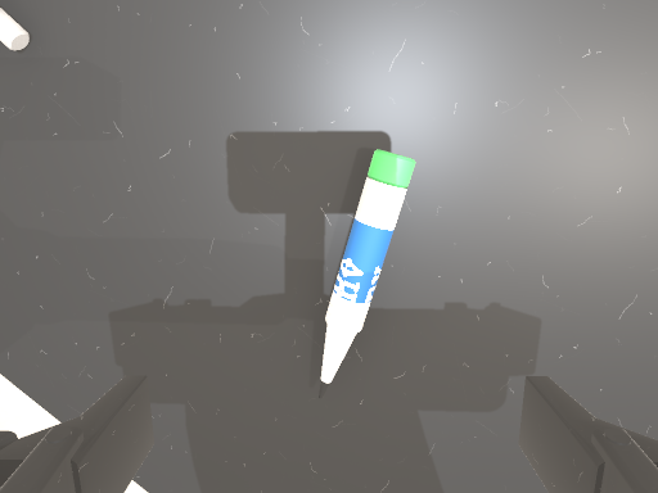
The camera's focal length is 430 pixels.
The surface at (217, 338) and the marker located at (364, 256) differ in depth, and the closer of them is the marker located at (364, 256).
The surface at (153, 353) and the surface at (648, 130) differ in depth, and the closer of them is the surface at (648, 130).
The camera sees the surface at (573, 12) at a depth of 16.6cm.
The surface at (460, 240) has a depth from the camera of 19.2cm.
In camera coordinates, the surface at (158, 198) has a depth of 19.7cm.
